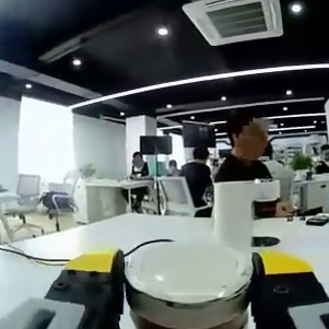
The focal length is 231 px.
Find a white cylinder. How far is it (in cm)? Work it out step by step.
Location: (236, 211)
Endpoints: (212, 210), (253, 216)
Apparent span = √((253 − 212)² + (216 − 210)²) = 41 px
True span ≈ 12.4 cm
Distance = focal length × true span / apparent span = 231 × 12.4 / 41 = 69.9 cm
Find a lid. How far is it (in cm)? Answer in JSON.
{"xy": [187, 277], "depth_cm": 8.3}
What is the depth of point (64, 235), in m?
0.771
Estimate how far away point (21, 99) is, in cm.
423.5
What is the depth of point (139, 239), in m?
0.783
